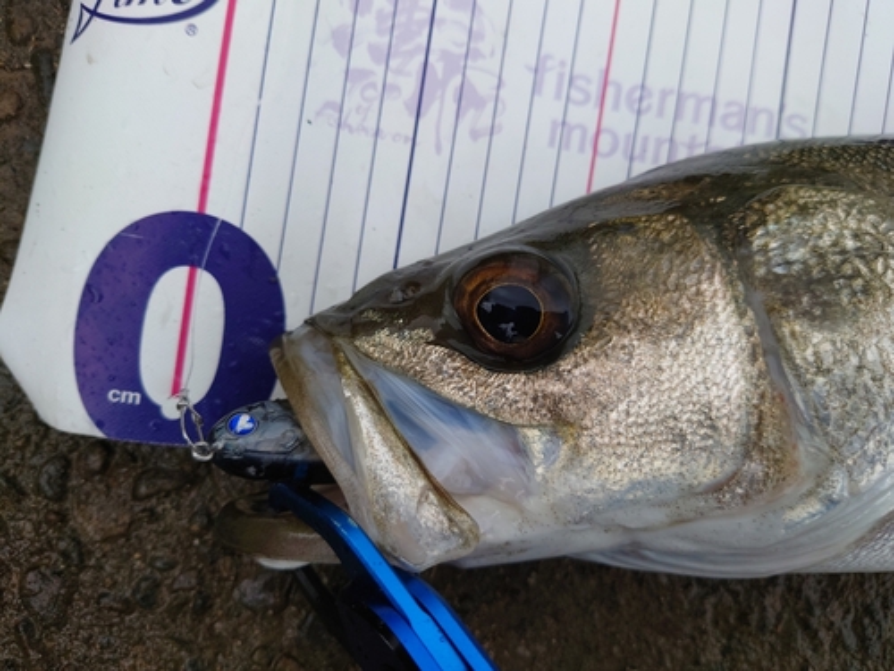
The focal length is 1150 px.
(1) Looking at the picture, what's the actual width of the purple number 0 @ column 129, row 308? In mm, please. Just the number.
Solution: 55
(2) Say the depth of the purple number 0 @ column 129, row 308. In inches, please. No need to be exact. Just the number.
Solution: 11
